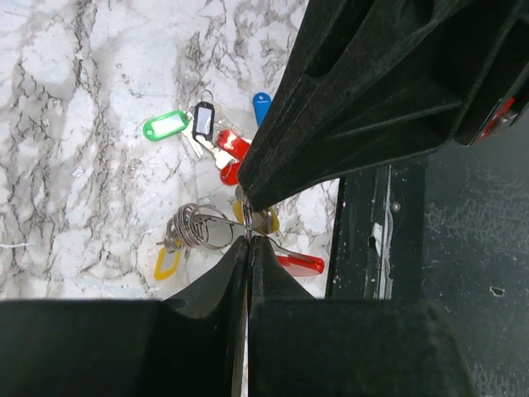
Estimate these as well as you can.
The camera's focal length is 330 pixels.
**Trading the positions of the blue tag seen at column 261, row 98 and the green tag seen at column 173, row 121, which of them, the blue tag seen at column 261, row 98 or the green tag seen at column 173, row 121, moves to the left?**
the blue tag

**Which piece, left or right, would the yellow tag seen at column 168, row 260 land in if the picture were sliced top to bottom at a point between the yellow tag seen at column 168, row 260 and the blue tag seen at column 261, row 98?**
left

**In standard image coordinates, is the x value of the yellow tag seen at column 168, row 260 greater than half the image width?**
no

